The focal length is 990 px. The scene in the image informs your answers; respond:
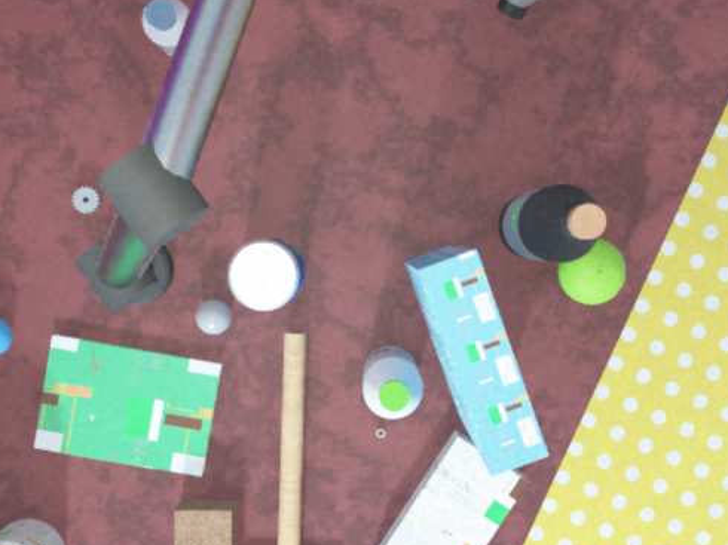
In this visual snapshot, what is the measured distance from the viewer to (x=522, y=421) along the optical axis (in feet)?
2.743

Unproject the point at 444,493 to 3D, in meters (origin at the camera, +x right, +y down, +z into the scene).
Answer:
(0.091, 0.250, 1.107)

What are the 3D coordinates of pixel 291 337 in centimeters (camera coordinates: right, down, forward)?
(-8.1, 7.4, 111.6)

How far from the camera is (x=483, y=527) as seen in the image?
3.637 ft

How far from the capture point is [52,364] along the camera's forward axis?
1.133 meters

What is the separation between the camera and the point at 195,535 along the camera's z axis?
110.6cm

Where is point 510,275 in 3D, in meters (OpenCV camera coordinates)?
(0.169, 0.003, 1.137)

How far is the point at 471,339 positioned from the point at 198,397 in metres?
0.419

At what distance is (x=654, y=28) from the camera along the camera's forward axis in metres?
1.126

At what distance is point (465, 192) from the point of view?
3.722ft

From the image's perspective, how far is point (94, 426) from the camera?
113.6 cm

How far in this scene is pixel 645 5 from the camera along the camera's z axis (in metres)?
1.126

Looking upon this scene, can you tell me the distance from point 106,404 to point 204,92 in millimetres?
495

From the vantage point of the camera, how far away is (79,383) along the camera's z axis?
1.134 metres
